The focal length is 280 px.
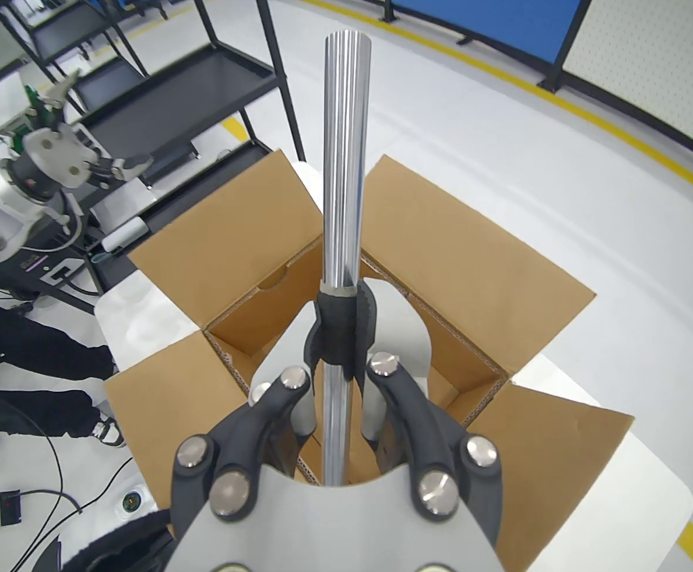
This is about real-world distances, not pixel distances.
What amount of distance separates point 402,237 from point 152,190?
1691mm

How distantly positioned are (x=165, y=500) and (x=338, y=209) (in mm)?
306

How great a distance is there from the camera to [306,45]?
2.182 m

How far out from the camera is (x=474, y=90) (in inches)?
69.50

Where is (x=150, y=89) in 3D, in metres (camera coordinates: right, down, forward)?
(-0.559, -0.554, 0.763)

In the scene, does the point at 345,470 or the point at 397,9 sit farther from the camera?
the point at 397,9

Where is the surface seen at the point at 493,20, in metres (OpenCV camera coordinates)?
(0.944, -1.707, 1.683)

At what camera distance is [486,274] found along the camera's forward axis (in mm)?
312

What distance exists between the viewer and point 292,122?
0.833 metres

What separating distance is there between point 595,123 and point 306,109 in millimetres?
1777

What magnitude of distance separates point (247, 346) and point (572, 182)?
1.736 meters

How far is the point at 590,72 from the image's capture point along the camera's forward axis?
1.534 metres

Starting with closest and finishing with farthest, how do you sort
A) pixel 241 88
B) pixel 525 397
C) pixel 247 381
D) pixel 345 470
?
pixel 345 470 < pixel 525 397 < pixel 247 381 < pixel 241 88

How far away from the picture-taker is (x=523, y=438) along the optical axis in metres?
0.235

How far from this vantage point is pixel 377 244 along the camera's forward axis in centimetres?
37.2

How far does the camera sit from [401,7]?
2.040m

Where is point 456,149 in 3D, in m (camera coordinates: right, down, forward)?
(0.607, -0.746, 1.546)

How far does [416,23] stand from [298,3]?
127.5cm

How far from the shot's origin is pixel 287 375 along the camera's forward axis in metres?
0.087

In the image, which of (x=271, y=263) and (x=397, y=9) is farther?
(x=397, y=9)

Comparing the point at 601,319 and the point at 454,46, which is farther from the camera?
the point at 454,46

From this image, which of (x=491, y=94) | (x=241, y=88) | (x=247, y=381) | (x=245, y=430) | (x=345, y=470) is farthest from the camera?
(x=491, y=94)

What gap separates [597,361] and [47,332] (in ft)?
6.287
